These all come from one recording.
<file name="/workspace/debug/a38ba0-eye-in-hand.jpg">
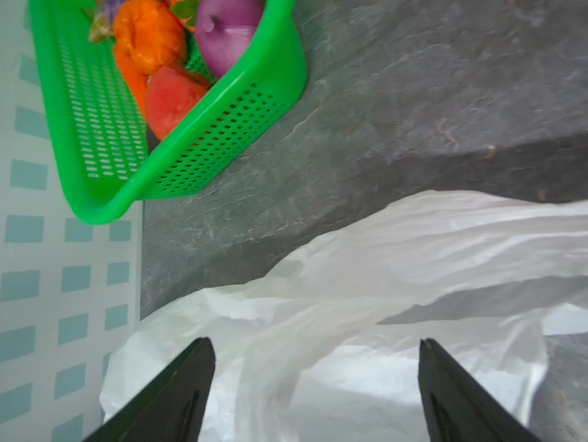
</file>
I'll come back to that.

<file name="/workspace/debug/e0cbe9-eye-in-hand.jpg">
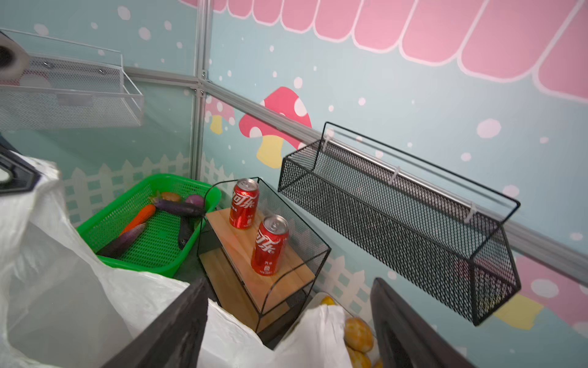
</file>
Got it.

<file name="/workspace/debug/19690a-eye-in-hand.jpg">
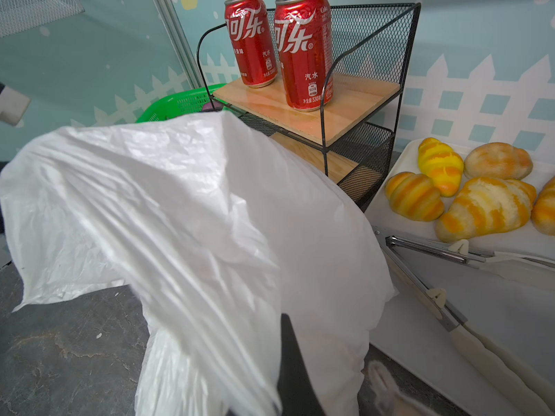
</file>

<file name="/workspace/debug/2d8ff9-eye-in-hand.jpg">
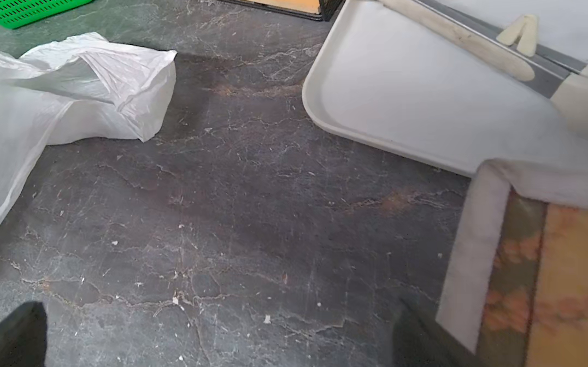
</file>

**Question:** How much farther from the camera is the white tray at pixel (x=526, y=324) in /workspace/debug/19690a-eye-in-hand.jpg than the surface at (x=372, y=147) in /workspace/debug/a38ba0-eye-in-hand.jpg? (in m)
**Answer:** 0.057

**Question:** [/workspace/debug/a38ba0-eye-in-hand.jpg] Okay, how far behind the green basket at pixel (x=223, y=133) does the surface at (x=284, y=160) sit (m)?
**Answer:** 0.032

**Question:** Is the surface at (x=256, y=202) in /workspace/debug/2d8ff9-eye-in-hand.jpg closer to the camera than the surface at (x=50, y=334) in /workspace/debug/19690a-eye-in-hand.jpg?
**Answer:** yes

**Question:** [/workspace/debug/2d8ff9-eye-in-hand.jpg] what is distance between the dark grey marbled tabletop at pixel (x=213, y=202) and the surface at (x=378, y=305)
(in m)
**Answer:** 0.123

